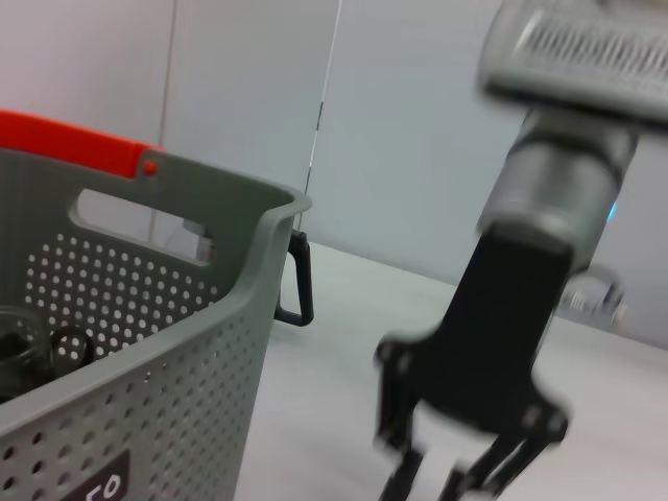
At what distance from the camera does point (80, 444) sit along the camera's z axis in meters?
0.210

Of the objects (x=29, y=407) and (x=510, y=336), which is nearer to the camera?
(x=29, y=407)

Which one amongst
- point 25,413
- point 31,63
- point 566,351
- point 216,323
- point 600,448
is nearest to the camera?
point 25,413

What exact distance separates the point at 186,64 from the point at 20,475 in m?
0.511

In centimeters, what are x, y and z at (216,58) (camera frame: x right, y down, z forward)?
(-11.6, -20.6, 67.2)

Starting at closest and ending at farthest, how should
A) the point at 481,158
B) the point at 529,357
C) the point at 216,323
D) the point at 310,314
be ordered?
the point at 216,323 → the point at 529,357 → the point at 310,314 → the point at 481,158

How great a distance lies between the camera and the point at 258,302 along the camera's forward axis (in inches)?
12.36

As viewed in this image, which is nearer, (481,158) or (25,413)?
(25,413)

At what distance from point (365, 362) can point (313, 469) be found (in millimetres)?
184

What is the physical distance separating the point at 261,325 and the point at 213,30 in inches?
16.87

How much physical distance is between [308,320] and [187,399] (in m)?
0.344

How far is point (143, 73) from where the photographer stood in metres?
0.577

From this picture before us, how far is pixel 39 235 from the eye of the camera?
16.97 inches

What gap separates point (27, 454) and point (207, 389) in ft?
0.341

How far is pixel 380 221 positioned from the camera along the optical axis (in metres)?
0.948

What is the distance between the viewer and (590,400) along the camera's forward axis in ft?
2.067

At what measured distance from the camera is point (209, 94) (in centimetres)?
67.7

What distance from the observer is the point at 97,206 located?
1.866ft

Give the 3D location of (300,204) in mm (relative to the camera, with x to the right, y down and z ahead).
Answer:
(-14, -26, 325)

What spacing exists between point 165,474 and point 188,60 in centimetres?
46.4

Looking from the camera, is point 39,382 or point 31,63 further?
point 31,63

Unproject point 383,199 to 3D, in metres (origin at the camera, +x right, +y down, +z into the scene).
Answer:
(0.084, -0.082, 0.939)

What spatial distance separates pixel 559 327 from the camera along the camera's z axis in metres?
0.824
